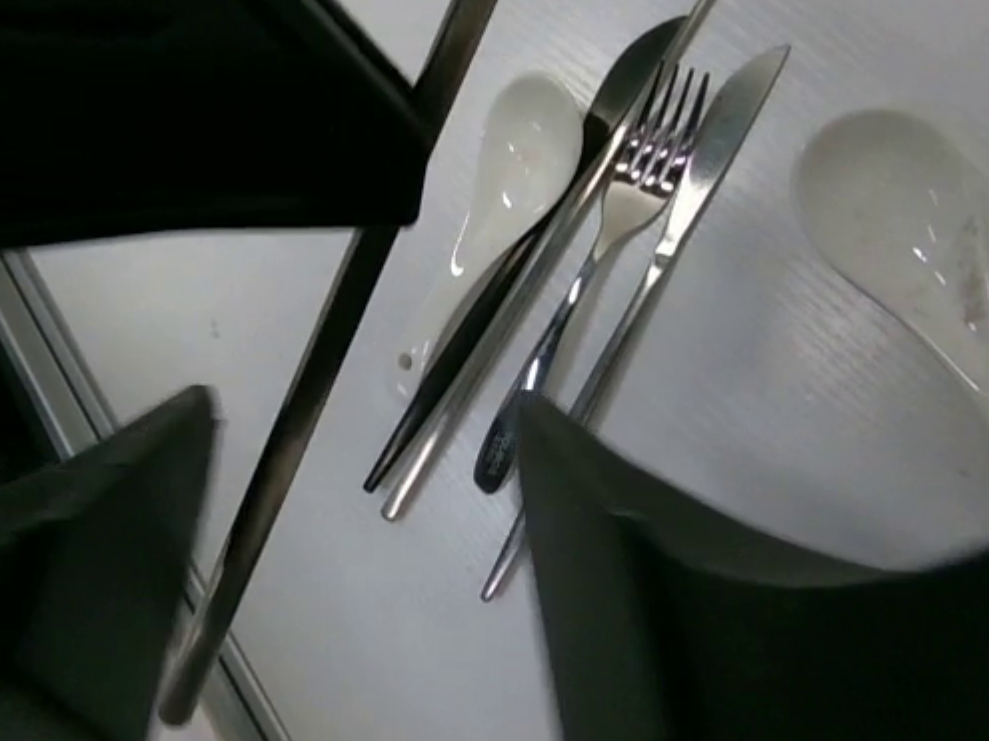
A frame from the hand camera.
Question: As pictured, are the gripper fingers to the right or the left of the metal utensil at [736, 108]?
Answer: left

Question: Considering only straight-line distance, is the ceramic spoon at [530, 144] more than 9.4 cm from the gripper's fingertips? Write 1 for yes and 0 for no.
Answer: 1

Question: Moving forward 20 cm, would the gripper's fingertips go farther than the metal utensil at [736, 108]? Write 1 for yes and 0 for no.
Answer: 1

